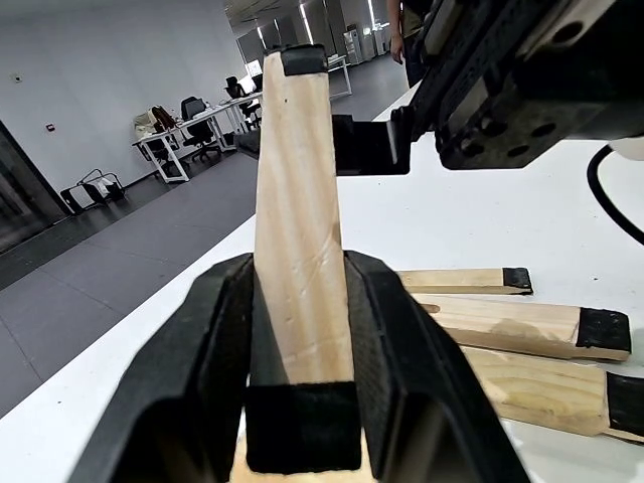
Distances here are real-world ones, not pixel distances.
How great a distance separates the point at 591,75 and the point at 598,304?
0.794 ft

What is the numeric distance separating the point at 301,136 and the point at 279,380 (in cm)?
8.3

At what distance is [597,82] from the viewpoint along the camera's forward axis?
7.8cm

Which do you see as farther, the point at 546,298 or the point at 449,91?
the point at 546,298

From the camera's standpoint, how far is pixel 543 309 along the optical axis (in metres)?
0.242

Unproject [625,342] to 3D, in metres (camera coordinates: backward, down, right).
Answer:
(-0.200, 0.060, 0.204)

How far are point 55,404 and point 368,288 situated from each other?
466mm

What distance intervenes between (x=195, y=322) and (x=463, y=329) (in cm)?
23.8

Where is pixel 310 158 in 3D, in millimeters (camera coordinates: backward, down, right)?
(-108, -33, -3)

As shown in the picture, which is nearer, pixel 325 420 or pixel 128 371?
pixel 128 371

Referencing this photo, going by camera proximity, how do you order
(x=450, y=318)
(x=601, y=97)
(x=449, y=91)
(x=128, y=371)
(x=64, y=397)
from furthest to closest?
(x=64, y=397) → (x=450, y=318) → (x=449, y=91) → (x=601, y=97) → (x=128, y=371)

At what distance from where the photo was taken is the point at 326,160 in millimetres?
107

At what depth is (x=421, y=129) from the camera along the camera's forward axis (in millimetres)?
140

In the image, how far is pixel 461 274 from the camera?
12.52 inches

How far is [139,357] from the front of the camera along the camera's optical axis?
0.058 metres

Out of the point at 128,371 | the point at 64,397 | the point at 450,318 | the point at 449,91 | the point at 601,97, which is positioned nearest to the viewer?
the point at 128,371

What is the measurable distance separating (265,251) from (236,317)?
0.027 m

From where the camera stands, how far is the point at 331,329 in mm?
86

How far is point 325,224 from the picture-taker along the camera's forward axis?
0.322 ft

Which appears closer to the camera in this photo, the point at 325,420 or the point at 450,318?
the point at 325,420

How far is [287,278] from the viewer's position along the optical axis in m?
0.092

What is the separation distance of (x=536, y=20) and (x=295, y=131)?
0.243 feet

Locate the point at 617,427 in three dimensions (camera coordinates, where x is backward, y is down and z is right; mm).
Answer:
(-169, 98, 168)
